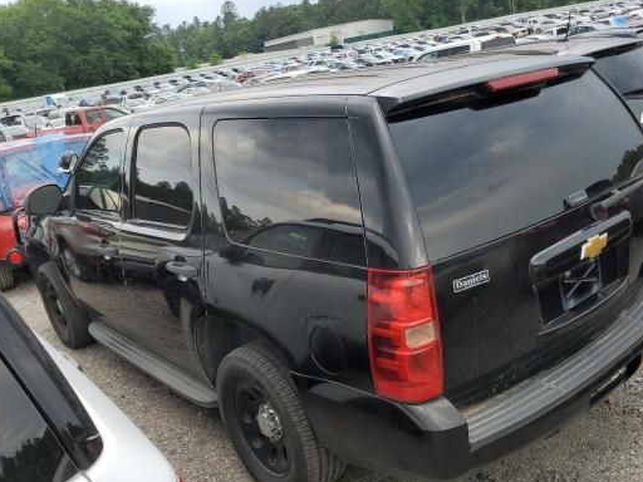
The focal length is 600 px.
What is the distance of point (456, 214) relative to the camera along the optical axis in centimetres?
217

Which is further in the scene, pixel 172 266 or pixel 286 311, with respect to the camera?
pixel 172 266

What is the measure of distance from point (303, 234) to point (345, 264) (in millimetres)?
269

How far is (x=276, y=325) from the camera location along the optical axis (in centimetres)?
248

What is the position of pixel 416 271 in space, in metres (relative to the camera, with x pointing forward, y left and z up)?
(2.04, -0.32, -0.10)

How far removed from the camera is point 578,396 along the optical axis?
7.72 feet

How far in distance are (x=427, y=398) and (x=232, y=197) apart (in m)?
1.26

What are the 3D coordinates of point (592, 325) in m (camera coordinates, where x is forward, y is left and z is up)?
(2.58, -1.18, -0.37)

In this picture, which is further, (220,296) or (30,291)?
(30,291)

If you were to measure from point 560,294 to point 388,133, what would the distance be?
986 mm

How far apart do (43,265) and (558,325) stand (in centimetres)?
413

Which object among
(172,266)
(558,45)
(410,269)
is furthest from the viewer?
(558,45)

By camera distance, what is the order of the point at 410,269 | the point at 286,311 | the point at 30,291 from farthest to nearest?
1. the point at 30,291
2. the point at 286,311
3. the point at 410,269

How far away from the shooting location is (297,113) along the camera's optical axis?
8.14 ft

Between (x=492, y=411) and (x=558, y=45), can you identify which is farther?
(x=558, y=45)

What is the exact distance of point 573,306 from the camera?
2.48 meters

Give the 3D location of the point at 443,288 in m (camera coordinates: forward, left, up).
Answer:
(2.09, -0.43, -0.16)

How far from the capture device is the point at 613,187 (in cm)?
262

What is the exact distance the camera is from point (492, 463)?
7.16ft

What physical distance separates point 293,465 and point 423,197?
4.34ft

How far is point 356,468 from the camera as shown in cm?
305

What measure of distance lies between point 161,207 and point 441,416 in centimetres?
194

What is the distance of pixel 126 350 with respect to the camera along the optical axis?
3.94 meters
